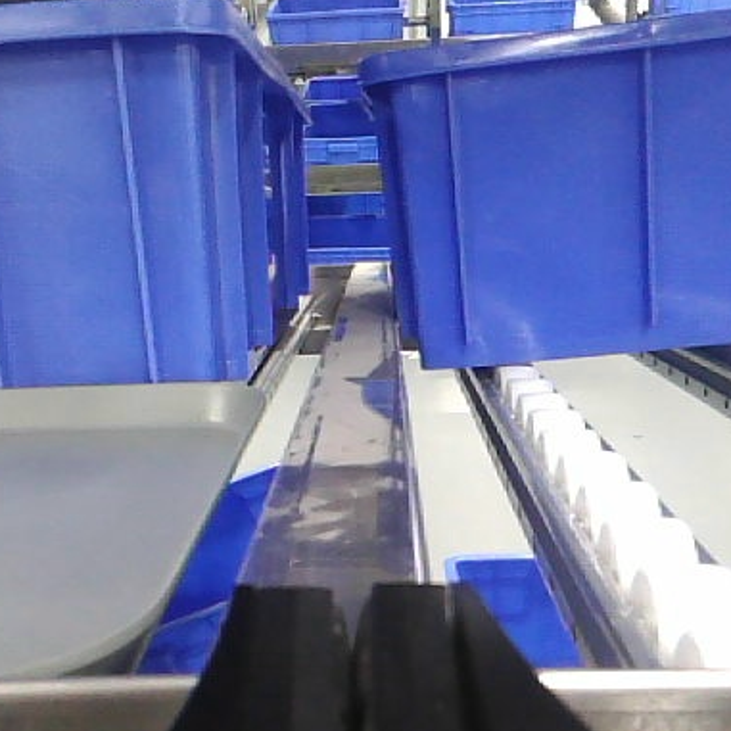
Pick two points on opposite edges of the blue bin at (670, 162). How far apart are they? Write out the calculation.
True size ~ 17.0 cm
Edges: (656, 21), (690, 343)
Apparent size = sqrt((690 - 656)**2 + (343 - 21)**2) = 324 px
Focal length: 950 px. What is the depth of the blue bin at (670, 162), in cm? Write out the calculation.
Distance = focal length * true size / apparent size = 950 * 17.0 / 324 = 49.8 cm
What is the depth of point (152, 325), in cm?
41.0
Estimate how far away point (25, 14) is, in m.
0.365
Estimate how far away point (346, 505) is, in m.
0.285
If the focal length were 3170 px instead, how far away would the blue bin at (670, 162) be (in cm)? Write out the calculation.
Distance = focal length * true size / apparent size = 3170 * 17.0 / 324 = 166.3 cm
